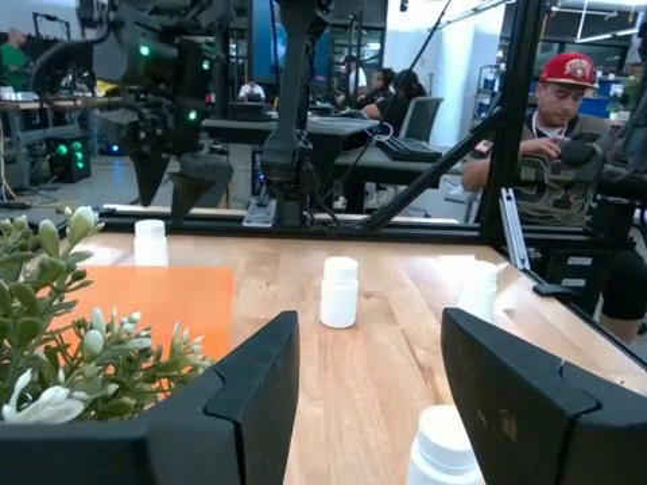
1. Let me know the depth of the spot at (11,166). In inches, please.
135.6
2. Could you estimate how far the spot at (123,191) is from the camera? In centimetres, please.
374.8
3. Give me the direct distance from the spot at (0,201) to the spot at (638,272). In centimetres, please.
395.7
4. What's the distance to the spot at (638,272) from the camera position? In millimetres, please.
751
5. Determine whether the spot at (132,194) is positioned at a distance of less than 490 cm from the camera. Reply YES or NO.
YES
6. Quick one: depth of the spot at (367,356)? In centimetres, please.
42.3
